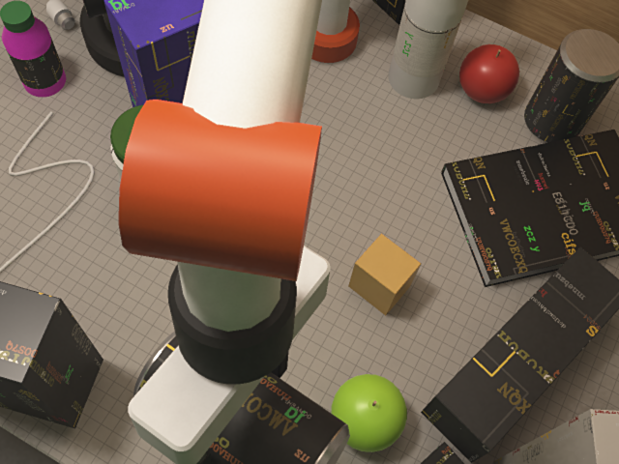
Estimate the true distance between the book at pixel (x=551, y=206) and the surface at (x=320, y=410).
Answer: 43.5 centimetres.
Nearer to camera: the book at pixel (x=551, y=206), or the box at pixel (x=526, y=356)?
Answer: The box.
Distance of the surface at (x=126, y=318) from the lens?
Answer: 71.9 centimetres.
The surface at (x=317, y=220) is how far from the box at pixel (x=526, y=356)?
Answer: 25.0 centimetres.
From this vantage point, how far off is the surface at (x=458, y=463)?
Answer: 64.8 centimetres.
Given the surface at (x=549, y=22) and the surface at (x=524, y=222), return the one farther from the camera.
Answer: The surface at (x=549, y=22).
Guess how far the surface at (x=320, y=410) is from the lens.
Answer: 44.3 centimetres.
